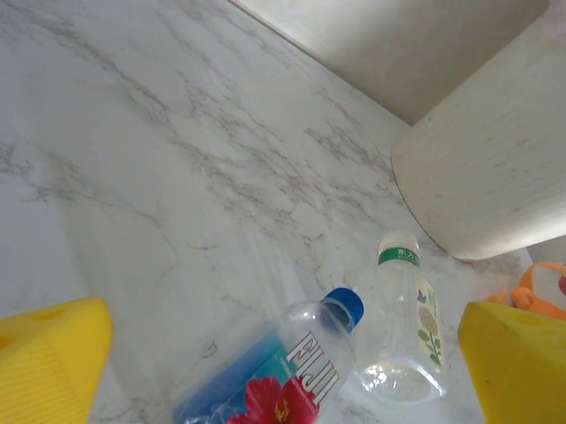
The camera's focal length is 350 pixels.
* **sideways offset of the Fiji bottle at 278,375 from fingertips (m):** left by 0.004
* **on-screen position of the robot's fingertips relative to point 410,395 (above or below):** above
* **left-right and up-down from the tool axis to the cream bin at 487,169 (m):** right by 0.225, down by 0.077
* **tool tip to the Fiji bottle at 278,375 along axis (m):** 0.047
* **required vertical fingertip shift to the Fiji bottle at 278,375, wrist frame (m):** down by 0.093
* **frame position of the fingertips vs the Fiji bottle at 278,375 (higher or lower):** higher
